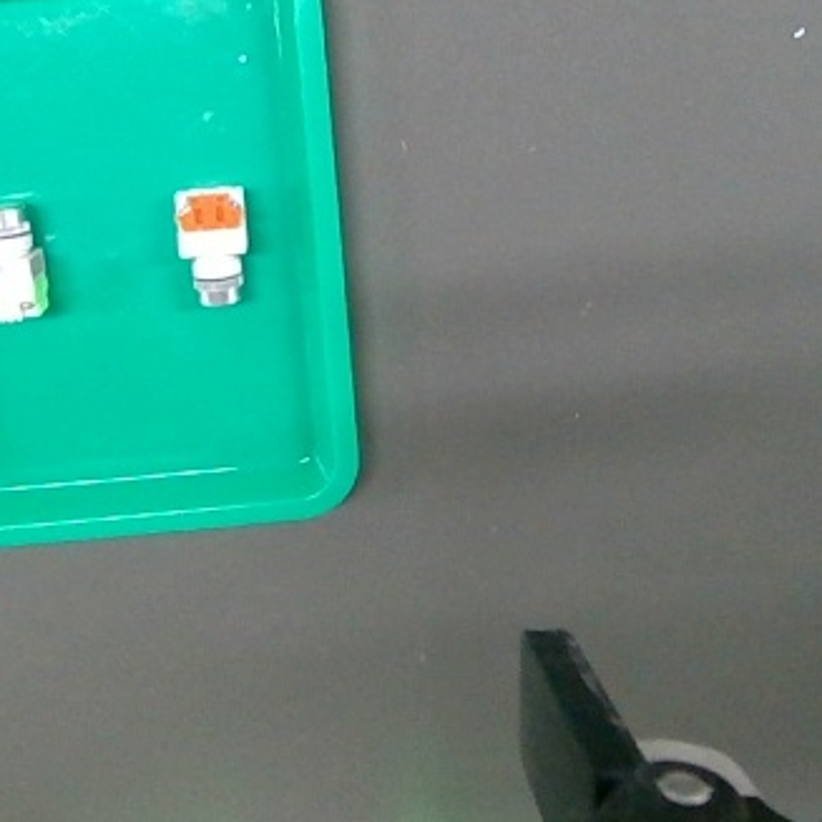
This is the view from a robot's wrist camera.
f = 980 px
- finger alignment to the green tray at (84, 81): Left: 11.0 centimeters, then up: 16.6 centimeters.
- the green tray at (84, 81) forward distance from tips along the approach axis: 38.7 centimeters.
